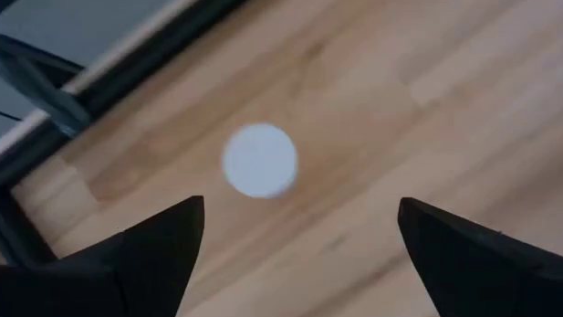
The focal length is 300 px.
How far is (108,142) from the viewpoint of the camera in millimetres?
254

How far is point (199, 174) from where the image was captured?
0.249 meters

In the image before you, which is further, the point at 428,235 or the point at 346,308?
the point at 346,308

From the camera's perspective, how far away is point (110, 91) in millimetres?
239

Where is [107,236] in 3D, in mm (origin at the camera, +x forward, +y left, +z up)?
(254, 152, -68)

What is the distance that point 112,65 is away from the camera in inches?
9.29

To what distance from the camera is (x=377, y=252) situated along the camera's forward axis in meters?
0.239

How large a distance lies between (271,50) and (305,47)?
0.091 ft

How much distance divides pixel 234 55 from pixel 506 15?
0.720 ft

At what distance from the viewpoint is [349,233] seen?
0.241 m

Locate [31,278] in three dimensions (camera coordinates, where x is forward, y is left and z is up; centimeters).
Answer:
(4.0, 3.4, -1.6)

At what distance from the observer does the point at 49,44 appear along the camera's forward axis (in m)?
0.253

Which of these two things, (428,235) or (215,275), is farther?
(215,275)

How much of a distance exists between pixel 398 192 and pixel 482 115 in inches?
3.54

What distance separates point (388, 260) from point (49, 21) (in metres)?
0.351

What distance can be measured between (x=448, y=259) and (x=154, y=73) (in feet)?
0.817

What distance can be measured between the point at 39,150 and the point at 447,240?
0.981 feet

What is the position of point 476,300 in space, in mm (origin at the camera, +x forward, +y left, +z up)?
(72, -48, -35)

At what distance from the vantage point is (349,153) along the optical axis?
241mm

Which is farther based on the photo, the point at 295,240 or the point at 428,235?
the point at 295,240

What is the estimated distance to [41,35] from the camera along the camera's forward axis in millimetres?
254
